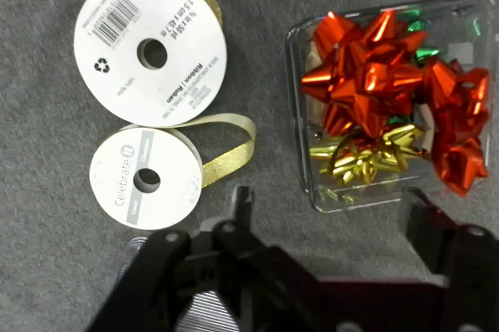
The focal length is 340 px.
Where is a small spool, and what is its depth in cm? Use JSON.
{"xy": [171, 184], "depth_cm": 25.8}
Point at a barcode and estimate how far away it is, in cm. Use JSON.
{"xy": [116, 20], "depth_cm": 21.8}
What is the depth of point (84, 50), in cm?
22.3
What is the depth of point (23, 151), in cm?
26.0
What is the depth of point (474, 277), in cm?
8.9
